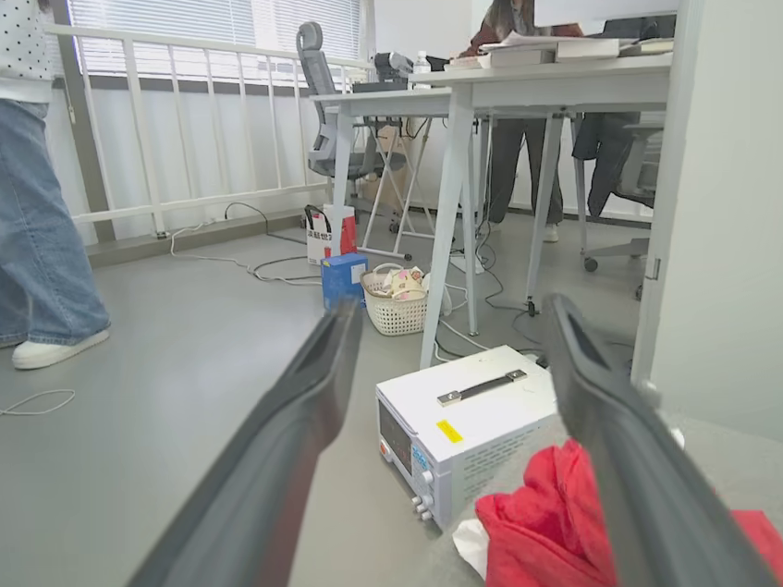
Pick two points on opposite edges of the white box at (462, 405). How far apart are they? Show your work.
Real size ≈ 32.0 cm
Edges: (398, 470), (516, 352)
Apparent size = √((516 − 398)² + (470 − 352)²) = 167 px
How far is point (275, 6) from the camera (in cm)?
240.8
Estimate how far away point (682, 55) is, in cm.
54.6
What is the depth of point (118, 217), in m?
2.111
